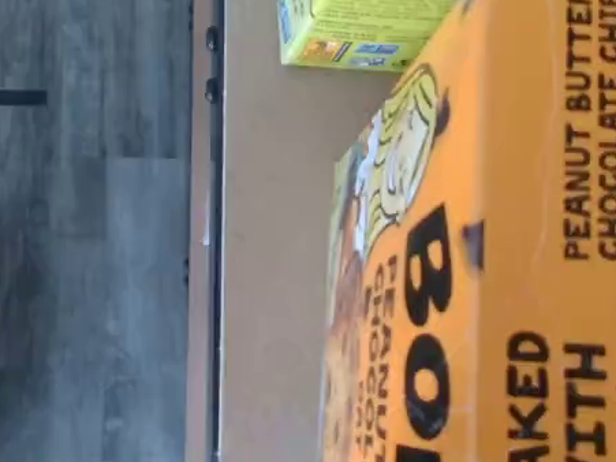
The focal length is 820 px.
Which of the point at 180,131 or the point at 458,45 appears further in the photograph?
the point at 180,131

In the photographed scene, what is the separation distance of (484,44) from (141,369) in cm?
86.2

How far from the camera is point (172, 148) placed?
99.7 centimetres

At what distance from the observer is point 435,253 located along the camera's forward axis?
0.15 metres

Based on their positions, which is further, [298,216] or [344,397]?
[298,216]

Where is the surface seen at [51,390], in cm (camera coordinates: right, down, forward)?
(-29.0, 17.9, 93.5)

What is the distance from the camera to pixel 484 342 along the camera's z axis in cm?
13.0

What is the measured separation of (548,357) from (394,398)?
0.138 ft

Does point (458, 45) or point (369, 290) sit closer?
point (458, 45)

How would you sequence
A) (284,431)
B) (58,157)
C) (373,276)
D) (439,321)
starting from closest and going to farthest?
(439,321)
(373,276)
(284,431)
(58,157)

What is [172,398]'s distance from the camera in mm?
949

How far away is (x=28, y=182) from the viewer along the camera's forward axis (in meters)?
0.97

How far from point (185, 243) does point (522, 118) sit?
86.3 cm

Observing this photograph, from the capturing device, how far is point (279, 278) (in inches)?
10.95

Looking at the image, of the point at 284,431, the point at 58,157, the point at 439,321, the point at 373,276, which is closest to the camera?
the point at 439,321

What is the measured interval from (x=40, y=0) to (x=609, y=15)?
97.2 cm

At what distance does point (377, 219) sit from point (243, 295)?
0.298 ft

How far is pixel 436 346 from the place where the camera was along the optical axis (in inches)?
5.61

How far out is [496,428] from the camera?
0.418 ft

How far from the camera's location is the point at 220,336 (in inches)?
10.82

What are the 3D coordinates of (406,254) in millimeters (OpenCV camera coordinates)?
(20, 5, 166)

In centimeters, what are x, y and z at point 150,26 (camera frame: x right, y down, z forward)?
(-19.4, -25.2, 101.6)

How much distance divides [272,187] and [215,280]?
3.9cm
